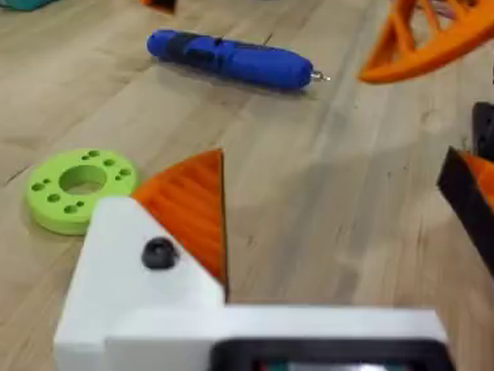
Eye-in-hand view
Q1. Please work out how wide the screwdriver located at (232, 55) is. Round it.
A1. About 5 centimetres, judging by the image.

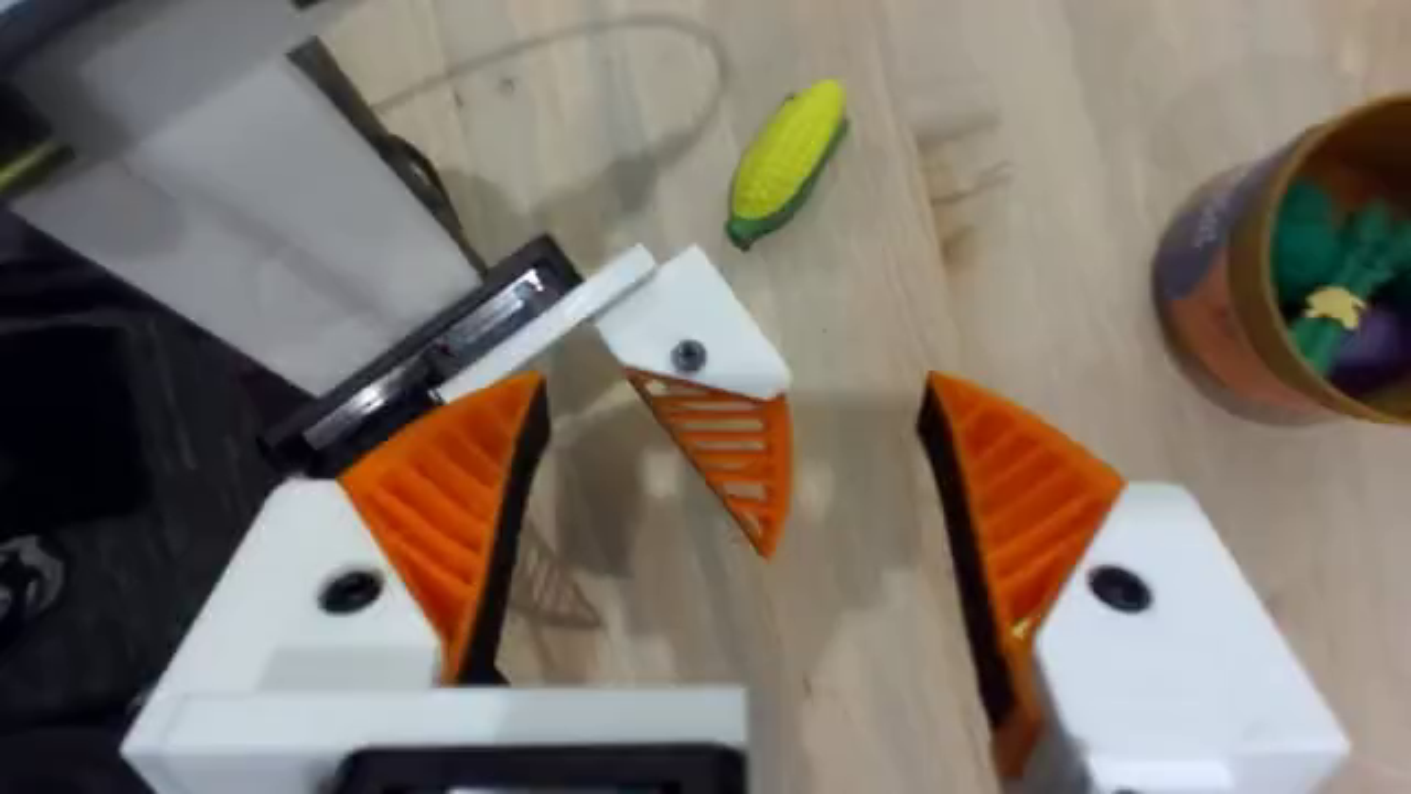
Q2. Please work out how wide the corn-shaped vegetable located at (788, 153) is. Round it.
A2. About 4 centimetres, judging by the image.

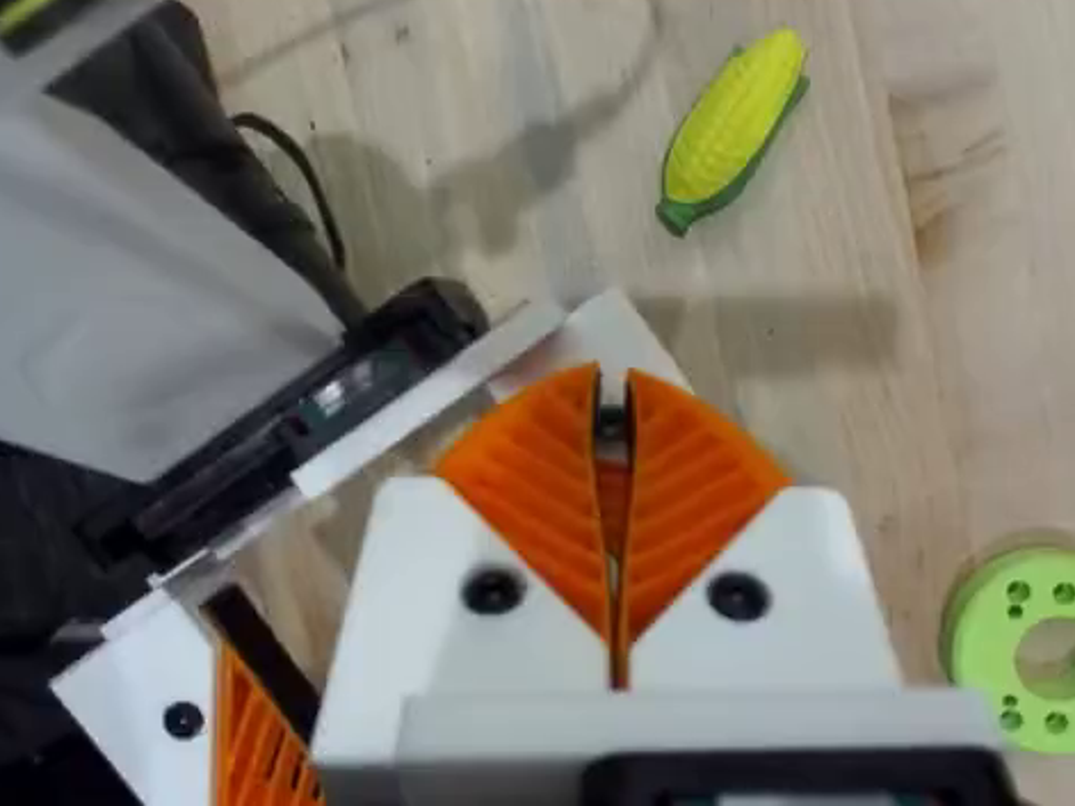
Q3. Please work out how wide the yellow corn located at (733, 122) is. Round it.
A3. About 3 centimetres, judging by the image.

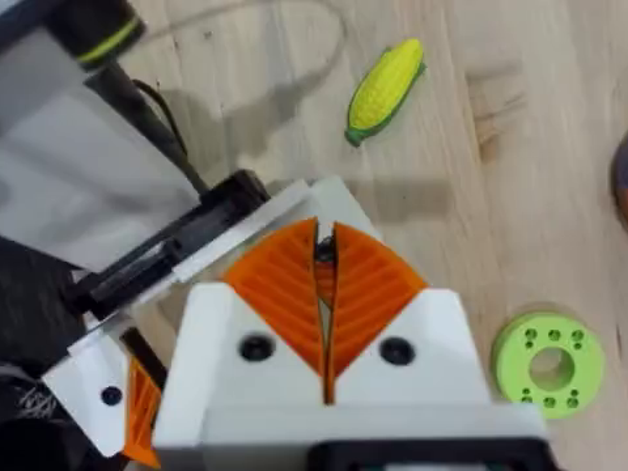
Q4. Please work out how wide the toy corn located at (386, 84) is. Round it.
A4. About 4 centimetres, judging by the image.

